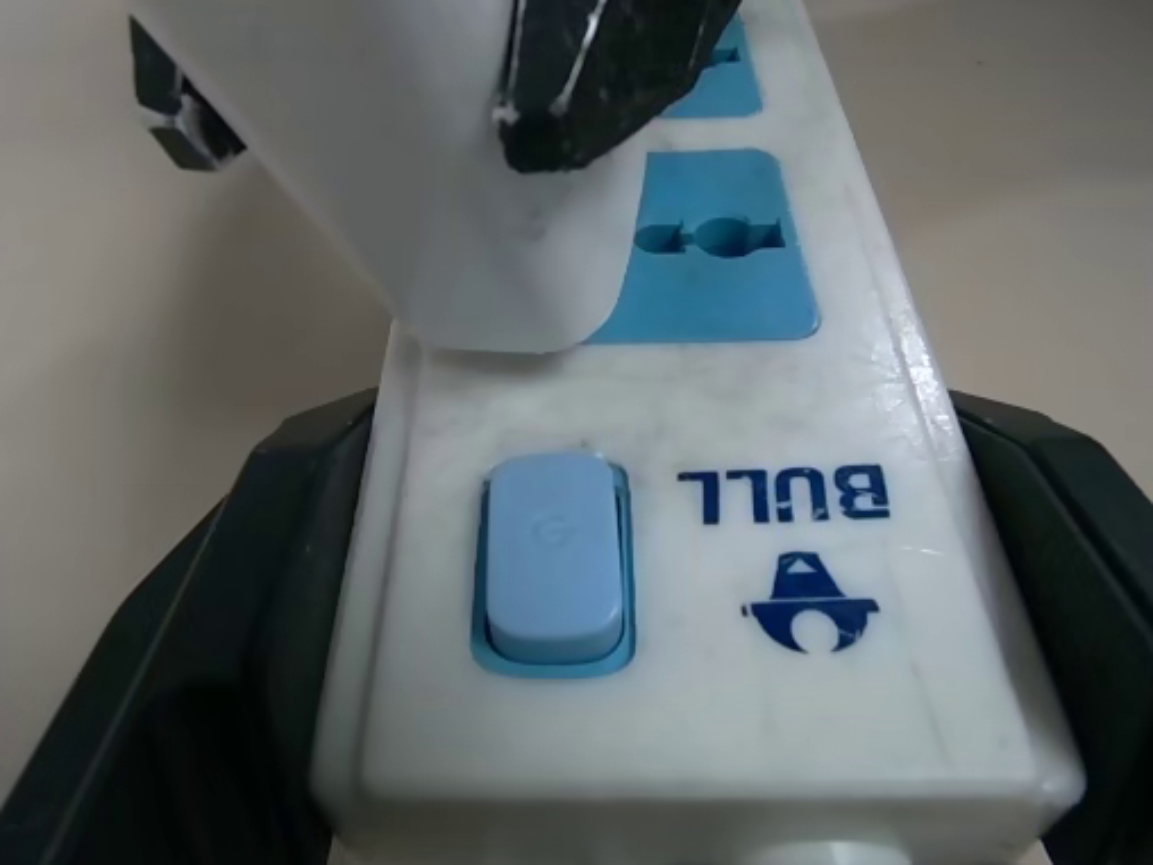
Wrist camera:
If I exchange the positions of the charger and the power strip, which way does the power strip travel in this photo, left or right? left
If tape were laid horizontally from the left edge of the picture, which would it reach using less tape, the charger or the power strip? the charger
